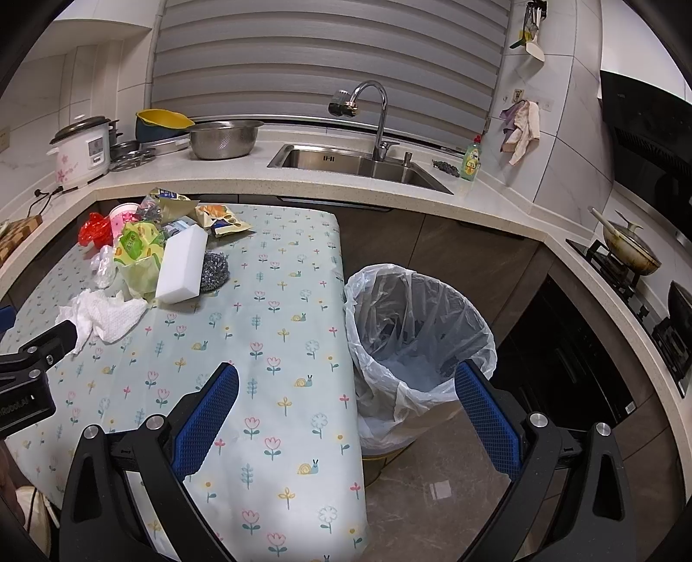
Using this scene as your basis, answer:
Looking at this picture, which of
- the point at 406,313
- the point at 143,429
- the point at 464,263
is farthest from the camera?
the point at 464,263

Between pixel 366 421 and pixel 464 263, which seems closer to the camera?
pixel 366 421

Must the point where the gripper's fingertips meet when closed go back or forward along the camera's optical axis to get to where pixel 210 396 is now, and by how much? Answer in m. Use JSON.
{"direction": "back", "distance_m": 0.046}

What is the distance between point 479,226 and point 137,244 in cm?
86.3

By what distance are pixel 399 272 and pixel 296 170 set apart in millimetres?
431

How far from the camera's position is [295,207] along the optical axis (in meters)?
0.633

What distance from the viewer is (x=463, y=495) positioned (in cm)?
74.1

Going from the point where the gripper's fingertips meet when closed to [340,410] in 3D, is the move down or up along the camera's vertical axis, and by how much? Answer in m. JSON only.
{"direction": "down", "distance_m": 0.089}

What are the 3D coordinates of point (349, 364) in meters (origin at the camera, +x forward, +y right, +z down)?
(0.312, 0.002, 0.088)

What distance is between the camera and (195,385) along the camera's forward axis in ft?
0.814

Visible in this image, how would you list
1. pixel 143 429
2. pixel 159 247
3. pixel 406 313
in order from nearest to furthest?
1. pixel 143 429
2. pixel 159 247
3. pixel 406 313

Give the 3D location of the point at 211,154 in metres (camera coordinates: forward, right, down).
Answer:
(0.690, -0.431, -0.428)

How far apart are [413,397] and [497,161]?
1.219 m

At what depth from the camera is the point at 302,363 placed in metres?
0.300

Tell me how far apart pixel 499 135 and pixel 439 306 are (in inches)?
42.02

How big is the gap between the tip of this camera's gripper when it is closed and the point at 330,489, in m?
0.158

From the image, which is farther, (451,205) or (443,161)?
(443,161)

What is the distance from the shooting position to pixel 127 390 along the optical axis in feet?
0.707

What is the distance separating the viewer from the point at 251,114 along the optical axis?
954 mm

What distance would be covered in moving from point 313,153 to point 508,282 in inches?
37.02

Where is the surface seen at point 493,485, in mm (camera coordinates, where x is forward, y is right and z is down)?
(767, 602, 808)

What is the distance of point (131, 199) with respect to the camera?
0.556 meters

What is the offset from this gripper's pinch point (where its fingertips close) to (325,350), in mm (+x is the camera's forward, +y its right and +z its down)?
(190, -28, 36)

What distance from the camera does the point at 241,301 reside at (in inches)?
14.20

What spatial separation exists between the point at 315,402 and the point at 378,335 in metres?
0.315

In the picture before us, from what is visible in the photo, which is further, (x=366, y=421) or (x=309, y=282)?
(x=309, y=282)

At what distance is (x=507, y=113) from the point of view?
0.840 meters
